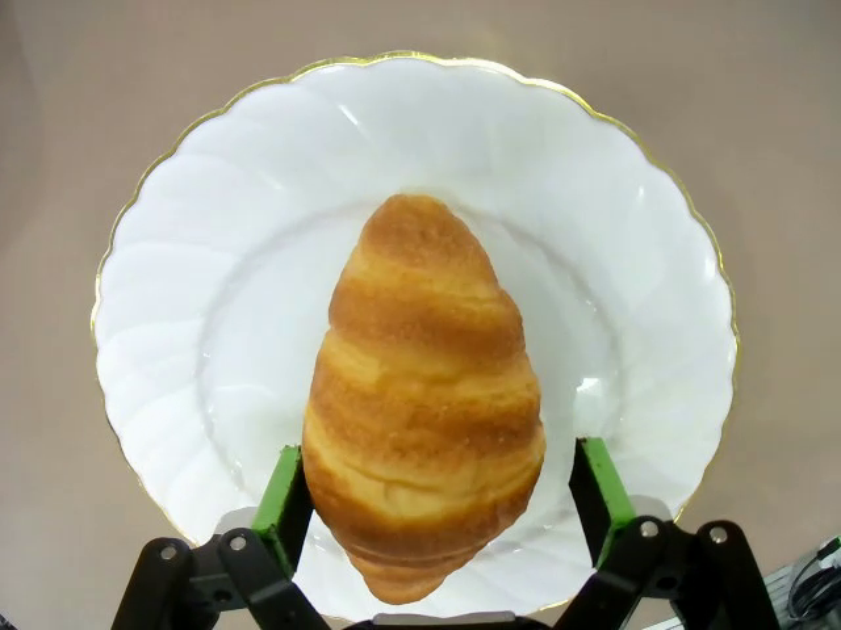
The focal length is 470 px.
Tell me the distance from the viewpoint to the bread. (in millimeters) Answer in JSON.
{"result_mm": 107}
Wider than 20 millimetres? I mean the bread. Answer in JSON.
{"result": true}
